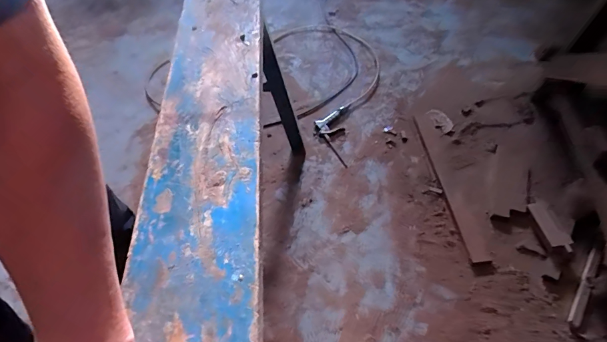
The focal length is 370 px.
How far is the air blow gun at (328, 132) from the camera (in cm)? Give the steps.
Endpoints: (345, 105), (345, 167)
Physical size: about 19.4 cm
Apparent size = 167 - 105 = 62 px
Distance from the camera = focal length * physical size / apparent size = 370 * 19.4 / 62 = 115.8 cm
